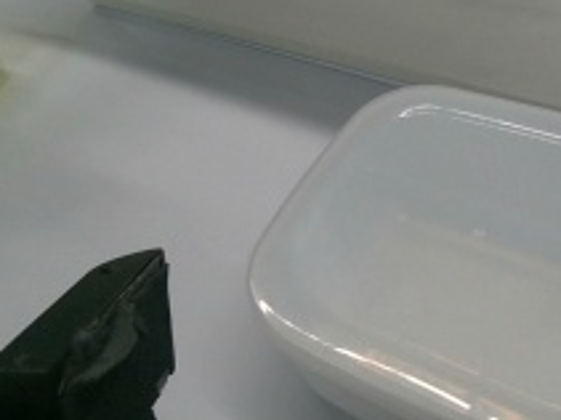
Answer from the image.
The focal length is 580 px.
- Check whether the point at column 514, row 57 lies at a greater depth than the white lidded plastic box at column 495, row 277. (yes/no)
- Yes
- Tell me the distance from the viewpoint to the point at column 551, row 264. Report lengths in centimeters.
- About 22.1 centimeters
- Camera-to-point at column 168, row 147 range (centimeters)?
- About 33.2 centimeters
